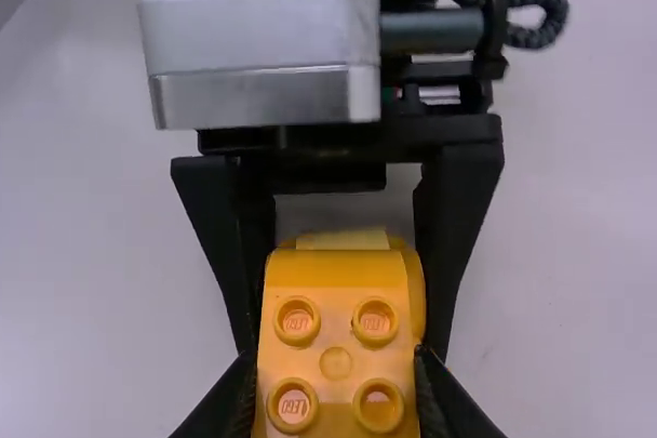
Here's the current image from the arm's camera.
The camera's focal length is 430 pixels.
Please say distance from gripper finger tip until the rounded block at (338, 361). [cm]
Estimated at 1.2 centimetres.
